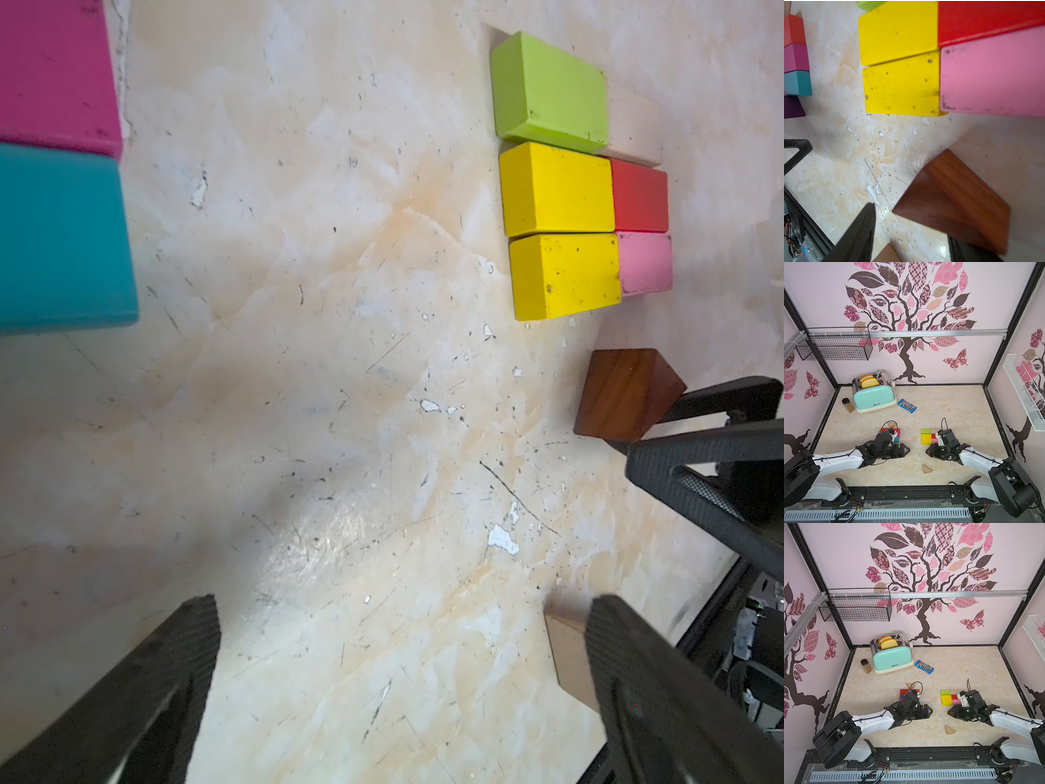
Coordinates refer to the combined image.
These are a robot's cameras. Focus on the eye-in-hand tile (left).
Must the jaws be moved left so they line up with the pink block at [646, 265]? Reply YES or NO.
NO.
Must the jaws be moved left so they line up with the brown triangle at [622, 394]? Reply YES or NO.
NO.
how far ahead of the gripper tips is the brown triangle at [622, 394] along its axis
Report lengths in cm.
About 10.8 centimetres.
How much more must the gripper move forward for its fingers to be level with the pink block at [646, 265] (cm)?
About 15.7 centimetres.
